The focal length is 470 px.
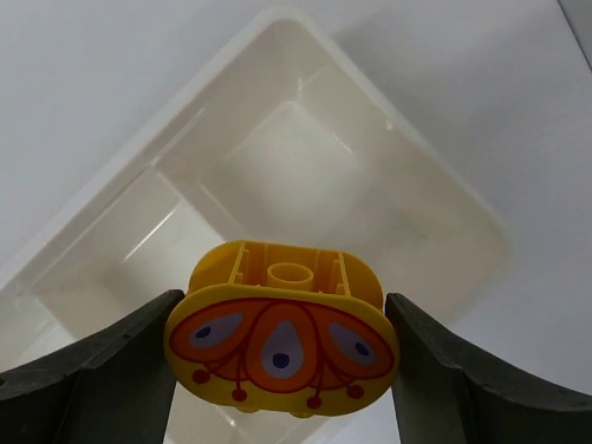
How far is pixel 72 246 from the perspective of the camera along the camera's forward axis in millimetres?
209

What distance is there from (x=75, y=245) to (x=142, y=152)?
5.7 centimetres

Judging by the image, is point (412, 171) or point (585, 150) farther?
point (585, 150)

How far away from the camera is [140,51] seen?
28.2 centimetres

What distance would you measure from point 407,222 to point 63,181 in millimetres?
210

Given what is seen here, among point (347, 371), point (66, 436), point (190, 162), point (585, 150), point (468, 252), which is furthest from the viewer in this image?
point (585, 150)

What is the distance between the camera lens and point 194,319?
0.379 feet

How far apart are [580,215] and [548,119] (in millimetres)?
60

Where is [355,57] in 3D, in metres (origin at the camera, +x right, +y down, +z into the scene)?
(0.035, -0.097, 0.276)

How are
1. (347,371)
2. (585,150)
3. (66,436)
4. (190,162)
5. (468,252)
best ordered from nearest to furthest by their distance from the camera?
(66,436), (347,371), (468,252), (190,162), (585,150)

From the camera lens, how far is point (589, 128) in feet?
0.885

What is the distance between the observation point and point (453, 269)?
206 mm

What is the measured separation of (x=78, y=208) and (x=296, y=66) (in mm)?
116

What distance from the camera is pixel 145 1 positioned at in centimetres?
28.2

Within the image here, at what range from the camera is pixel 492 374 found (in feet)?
0.263

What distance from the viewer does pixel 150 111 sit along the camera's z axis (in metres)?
0.283

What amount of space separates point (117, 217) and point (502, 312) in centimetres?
22.3

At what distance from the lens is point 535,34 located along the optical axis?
27.1cm

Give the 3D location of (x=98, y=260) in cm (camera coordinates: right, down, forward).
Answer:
(-10.7, 2.1, 25.1)

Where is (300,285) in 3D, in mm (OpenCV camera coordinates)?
(1, 17, 124)

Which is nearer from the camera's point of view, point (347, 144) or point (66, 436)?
point (66, 436)

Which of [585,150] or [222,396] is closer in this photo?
[222,396]

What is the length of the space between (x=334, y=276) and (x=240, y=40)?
0.108m
